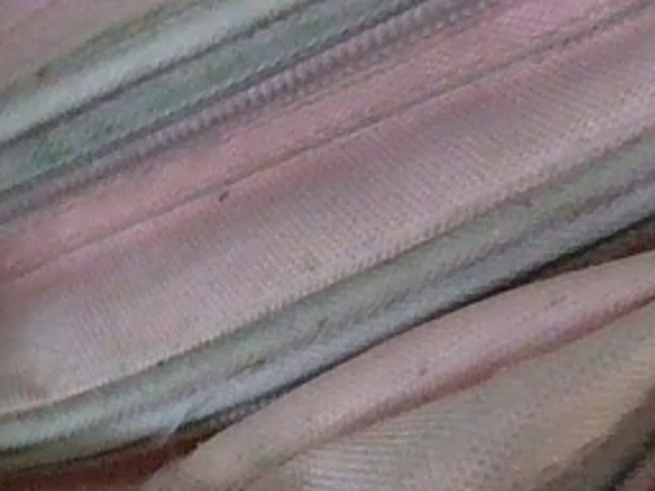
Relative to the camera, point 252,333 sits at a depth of 0.115 m.
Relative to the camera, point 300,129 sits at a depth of 0.120 m.
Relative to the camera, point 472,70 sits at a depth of 0.111 m.
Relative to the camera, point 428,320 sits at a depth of 0.103 m.
